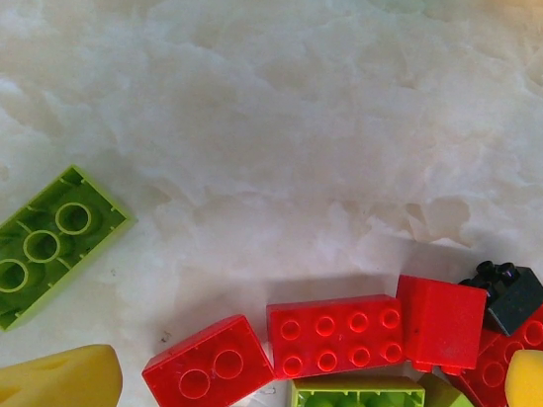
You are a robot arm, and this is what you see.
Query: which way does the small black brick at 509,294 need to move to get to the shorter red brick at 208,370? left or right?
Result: Left.
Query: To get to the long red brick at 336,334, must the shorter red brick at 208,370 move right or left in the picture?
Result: Right.
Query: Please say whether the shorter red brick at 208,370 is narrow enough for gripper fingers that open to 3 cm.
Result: No.
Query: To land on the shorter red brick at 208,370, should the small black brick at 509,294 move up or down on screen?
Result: Down.
